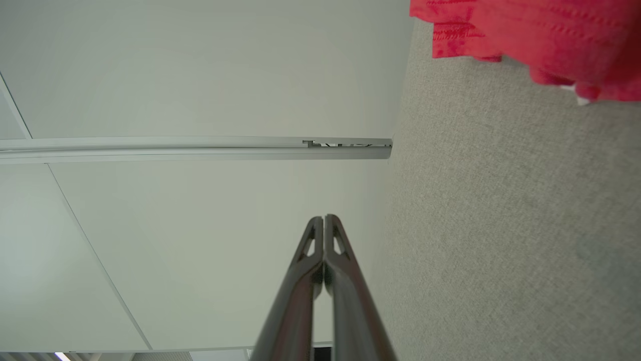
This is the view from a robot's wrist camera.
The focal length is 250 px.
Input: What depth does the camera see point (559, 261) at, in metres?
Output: 0.124 metres
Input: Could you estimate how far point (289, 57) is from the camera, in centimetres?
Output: 50.3 centimetres
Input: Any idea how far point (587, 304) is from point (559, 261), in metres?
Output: 0.022 metres
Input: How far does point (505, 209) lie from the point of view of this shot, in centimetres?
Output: 15.9 centimetres
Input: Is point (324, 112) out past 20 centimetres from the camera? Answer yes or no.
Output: yes
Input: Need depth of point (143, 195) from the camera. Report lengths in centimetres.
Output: 60.8 centimetres
